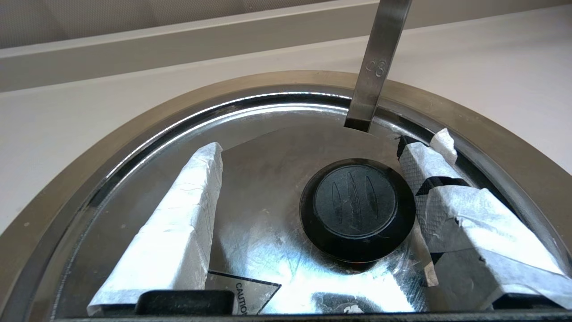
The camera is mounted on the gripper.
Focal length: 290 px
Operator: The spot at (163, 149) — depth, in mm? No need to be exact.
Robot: 175mm
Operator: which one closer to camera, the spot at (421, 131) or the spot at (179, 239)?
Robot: the spot at (179, 239)
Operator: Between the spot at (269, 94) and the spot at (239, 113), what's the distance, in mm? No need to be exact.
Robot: 24mm
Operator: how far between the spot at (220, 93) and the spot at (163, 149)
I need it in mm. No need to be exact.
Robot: 55mm
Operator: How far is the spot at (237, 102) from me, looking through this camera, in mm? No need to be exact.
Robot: 191mm
